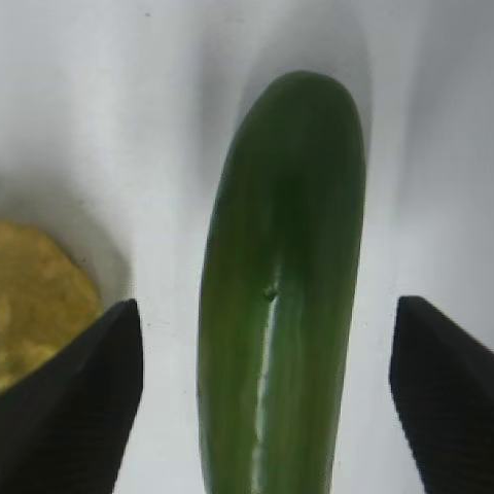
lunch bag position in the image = Not visible.
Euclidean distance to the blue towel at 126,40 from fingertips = Blue towel not found.
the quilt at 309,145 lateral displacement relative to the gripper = Not in frame.
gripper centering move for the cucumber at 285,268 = 0.2 inches right, then 0.3 inches up.
